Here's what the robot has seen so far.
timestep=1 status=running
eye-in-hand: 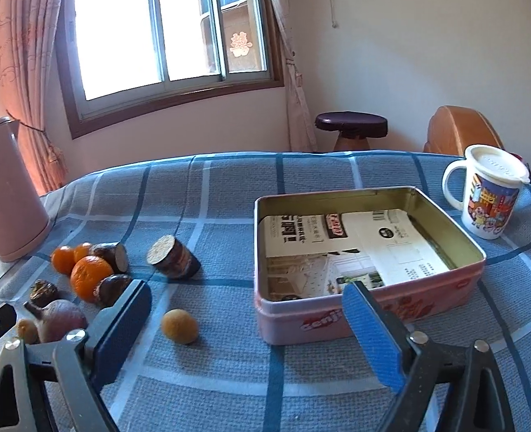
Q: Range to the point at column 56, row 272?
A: about 24.1 cm
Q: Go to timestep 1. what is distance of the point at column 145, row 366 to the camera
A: about 15.2 cm
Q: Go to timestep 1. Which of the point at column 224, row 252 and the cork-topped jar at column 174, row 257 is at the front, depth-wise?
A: the cork-topped jar at column 174, row 257
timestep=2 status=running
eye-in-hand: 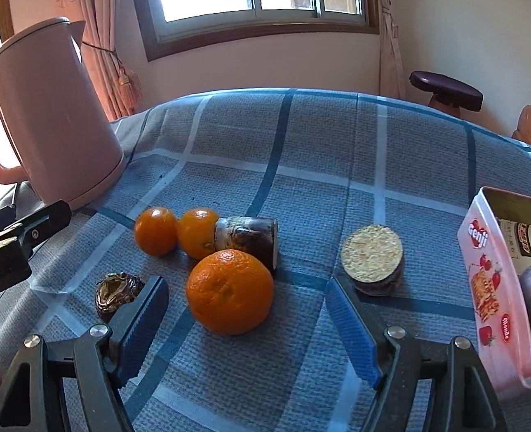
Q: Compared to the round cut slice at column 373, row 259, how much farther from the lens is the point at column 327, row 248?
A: about 4.8 cm
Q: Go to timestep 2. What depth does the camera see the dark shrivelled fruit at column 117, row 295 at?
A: about 13.5 cm
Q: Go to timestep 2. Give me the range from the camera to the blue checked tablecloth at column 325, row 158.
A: about 23.7 cm
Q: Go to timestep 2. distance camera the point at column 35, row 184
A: about 22.1 cm
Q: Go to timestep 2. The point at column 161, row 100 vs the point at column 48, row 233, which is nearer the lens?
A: the point at column 48, row 233
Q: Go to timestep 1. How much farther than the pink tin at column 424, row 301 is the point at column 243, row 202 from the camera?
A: about 17.7 cm
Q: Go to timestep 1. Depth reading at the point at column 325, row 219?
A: about 29.7 cm
